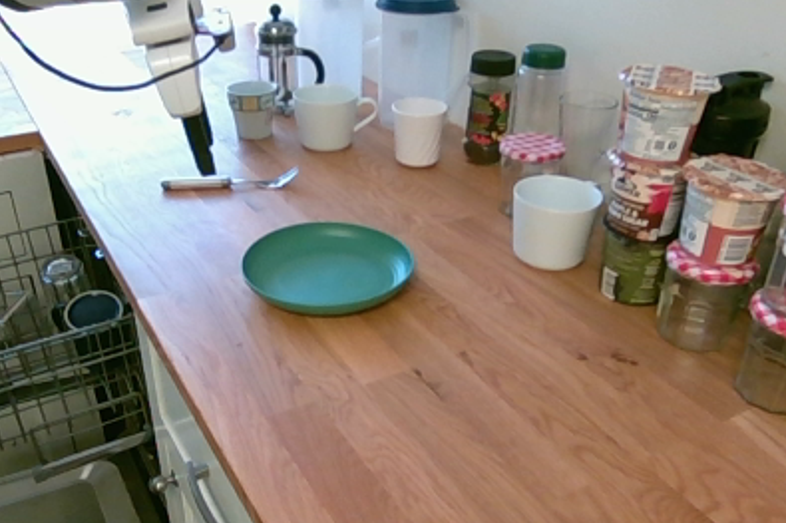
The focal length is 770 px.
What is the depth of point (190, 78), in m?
0.817
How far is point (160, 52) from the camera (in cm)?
80.7
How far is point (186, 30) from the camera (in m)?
0.800
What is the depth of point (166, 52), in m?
0.807
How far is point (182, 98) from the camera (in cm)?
82.6
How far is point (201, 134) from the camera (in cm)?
89.9
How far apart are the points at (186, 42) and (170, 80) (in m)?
0.043
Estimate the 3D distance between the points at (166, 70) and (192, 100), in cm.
4.0
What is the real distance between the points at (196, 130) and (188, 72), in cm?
9.1
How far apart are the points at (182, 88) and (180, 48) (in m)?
0.040
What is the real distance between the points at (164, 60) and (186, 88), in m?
0.035
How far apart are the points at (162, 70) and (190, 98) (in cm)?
4.0
